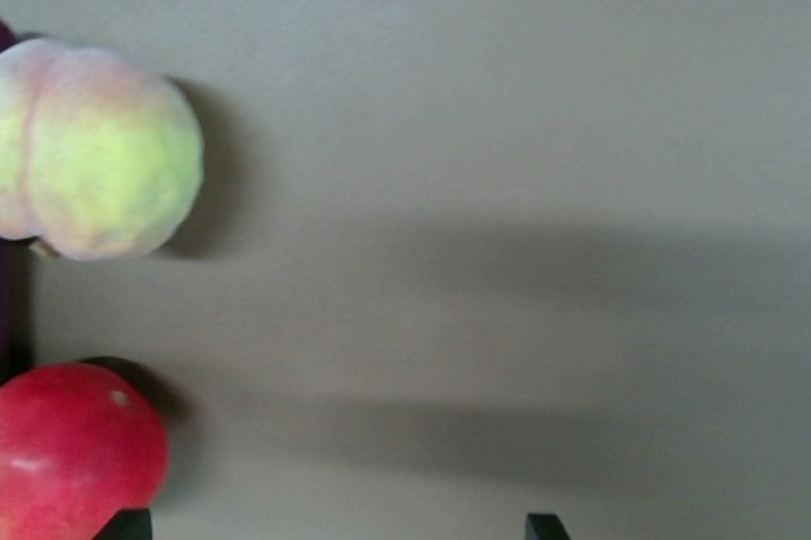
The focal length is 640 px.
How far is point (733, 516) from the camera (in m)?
0.276
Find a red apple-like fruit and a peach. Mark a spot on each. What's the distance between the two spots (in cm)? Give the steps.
Red apple-like fruit: pixel (63, 450), depth: about 23.5 cm
Peach: pixel (74, 148), depth: about 19.3 cm
Gap across the image: about 10.6 cm
Depth gap = 23.5 - 19.3 = 4.2 cm
Total distance = sqrt(gap across the image^2 + depth gap^2) = sqrt(10.6^2 + 4.2^2) = 11.4 cm
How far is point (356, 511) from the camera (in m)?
0.295
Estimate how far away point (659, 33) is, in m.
0.232
